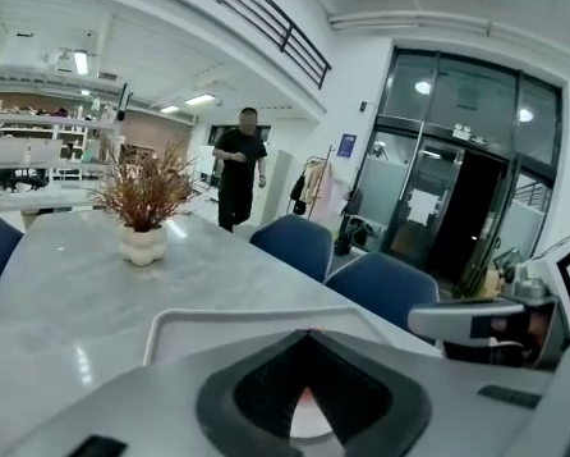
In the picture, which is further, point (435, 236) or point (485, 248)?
point (435, 236)

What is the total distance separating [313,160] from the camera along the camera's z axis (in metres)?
3.379

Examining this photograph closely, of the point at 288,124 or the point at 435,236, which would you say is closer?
the point at 435,236

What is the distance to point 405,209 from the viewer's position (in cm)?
303.6

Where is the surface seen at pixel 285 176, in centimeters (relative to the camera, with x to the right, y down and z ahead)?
(0.4, -114.3, 416.0)

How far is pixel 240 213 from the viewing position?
2.101m

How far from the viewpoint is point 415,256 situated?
2.963m

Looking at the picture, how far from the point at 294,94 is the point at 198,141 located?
13.177 feet

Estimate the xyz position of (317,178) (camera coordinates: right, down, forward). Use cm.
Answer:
(53.4, -83.8, 315.4)

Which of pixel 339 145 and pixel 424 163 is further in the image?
pixel 339 145

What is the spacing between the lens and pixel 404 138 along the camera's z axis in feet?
9.778

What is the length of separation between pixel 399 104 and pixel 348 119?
106.4 centimetres

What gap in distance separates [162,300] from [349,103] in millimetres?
4145

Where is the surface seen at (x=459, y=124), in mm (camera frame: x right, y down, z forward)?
(2929, -1851, 2357)

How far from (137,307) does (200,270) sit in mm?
173

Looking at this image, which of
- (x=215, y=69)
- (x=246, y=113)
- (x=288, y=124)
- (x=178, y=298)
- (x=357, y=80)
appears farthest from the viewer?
(x=288, y=124)

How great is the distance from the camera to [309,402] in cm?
18.4

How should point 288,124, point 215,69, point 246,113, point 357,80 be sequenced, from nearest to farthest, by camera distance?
point 246,113
point 215,69
point 357,80
point 288,124

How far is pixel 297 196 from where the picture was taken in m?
3.449

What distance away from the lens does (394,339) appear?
1.099 feet

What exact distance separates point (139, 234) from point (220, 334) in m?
0.274

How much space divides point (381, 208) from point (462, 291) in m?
2.031

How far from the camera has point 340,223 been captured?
3331mm
